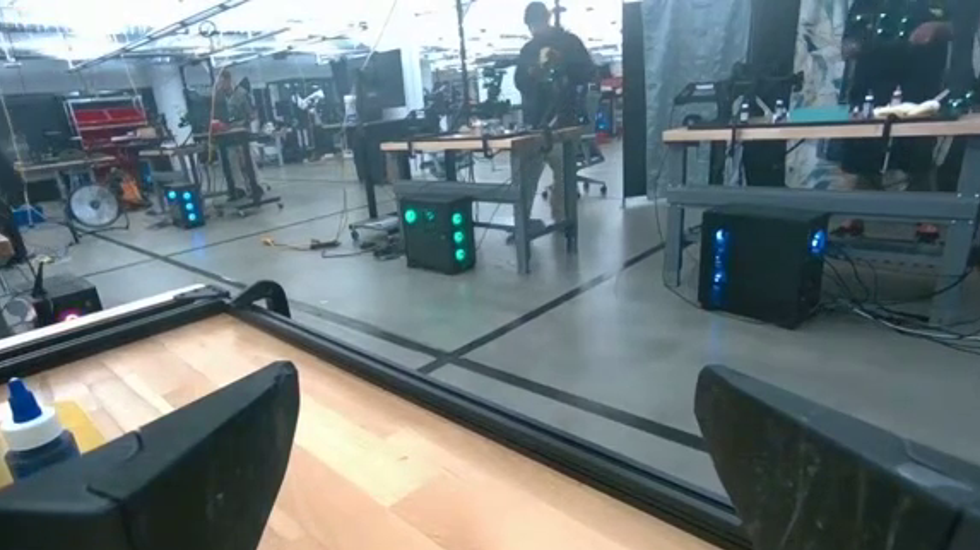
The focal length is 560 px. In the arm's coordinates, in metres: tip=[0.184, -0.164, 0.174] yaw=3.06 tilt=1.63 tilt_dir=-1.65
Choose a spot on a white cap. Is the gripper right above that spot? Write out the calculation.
White cap: pixel (31, 434)
Going straight down, the gripper lands: below the picture
Error right in the picture: about -0.267 m
Error up in the picture: about 0.183 m
Picture right, in the arm's axes = (cos(yaw), sin(yaw)) = (cos(3.06), sin(3.06)) = (-0.997, 0.082)
Picture up, in the arm's axes = (-sin(yaw), cos(yaw)) = (-0.082, -0.997)
Move = error right * picture right + error up * picture up = -0.267 * (-0.997, 0.082) + 0.183 * (-0.082, -0.997) = (0.251, -0.204) m
Target = tip + move = (0.184, -0.164) + (0.251, -0.204) = (0.435, -0.368) m
Length of the move = sqrt(0.251^2 + (-0.204)^2) = 0.323 m
Lined up (within 0.02 m)? 0.323 >= 0.02, so no
